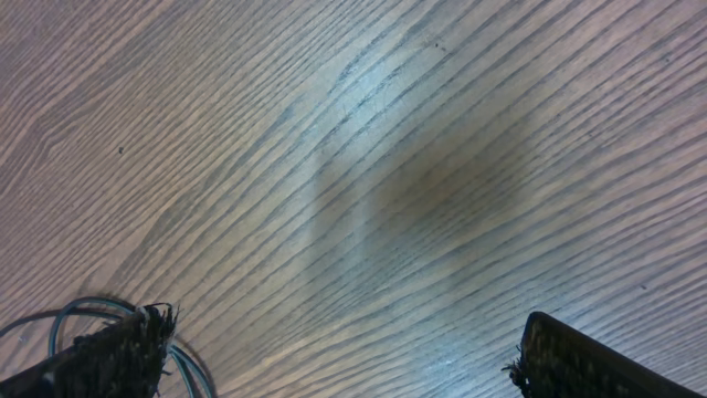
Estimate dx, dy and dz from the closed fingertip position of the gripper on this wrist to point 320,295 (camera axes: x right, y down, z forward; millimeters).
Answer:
(-18, 27, 131)

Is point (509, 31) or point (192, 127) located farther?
point (192, 127)

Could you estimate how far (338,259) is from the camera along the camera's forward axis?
0.22 metres

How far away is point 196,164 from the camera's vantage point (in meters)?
0.22

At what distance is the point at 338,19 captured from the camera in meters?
0.19

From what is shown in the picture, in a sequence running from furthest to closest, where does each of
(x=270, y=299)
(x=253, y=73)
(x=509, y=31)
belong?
(x=270, y=299)
(x=253, y=73)
(x=509, y=31)

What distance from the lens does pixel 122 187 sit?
0.774 ft

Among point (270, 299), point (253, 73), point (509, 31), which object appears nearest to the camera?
point (509, 31)

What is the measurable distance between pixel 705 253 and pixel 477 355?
13.0cm

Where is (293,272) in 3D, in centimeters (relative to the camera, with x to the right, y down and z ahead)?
(-3.6, 4.7, 22.6)

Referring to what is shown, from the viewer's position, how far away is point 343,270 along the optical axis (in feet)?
0.72

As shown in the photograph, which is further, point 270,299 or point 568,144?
point 270,299

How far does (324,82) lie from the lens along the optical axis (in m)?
0.20

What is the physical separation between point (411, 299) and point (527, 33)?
0.517 ft

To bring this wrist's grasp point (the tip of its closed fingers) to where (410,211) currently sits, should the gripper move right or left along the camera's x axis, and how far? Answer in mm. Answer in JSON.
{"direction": "right", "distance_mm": 35}

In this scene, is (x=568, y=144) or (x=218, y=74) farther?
(x=218, y=74)

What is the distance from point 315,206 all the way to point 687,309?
210 millimetres

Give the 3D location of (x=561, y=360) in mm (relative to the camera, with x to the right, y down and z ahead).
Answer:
(46, 36, 77)

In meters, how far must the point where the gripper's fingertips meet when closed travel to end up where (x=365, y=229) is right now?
0.12

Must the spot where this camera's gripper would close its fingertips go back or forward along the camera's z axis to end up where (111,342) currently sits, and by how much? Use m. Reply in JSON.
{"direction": "back", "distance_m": 0.023}

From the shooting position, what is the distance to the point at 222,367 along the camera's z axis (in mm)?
248

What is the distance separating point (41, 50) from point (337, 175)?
20.8 cm

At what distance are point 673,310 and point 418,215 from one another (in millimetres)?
146

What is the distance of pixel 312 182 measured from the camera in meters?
0.21

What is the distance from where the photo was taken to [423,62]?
19.1 centimetres

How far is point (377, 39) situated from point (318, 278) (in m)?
0.14

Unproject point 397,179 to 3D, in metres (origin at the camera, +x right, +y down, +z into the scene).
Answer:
(0.027, -0.010, 0.205)
